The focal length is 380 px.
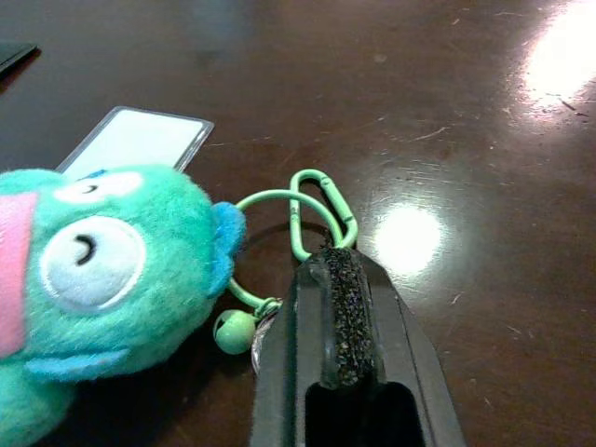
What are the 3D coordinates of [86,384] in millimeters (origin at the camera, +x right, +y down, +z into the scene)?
(-55, 42, 99)

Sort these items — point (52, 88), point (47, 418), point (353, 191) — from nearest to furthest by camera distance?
point (47, 418)
point (353, 191)
point (52, 88)

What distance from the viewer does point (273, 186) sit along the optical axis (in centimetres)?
14.3

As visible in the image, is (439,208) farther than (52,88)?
No

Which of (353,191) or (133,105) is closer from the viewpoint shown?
(353,191)

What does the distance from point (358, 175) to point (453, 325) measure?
0.202ft

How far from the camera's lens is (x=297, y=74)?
0.183 meters

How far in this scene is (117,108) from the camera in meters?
0.191

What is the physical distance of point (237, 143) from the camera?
16.1 centimetres

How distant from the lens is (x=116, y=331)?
101mm

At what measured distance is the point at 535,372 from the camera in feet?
0.311

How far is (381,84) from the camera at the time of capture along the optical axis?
169 millimetres

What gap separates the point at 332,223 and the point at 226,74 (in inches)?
4.48

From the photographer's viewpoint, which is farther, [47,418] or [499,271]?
[499,271]

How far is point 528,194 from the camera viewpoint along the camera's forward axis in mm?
125

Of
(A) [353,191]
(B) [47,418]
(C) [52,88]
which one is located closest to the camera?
(B) [47,418]

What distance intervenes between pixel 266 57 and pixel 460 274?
146 mm

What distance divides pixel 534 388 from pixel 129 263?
0.342 feet

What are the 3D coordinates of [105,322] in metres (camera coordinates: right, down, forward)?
(-0.049, 0.026, 0.098)

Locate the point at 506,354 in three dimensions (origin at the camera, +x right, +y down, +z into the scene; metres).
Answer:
(0.055, 0.034, 0.098)

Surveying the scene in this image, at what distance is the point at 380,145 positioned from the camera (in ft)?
0.483

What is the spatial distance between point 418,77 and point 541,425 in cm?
13.6

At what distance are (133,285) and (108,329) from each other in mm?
13
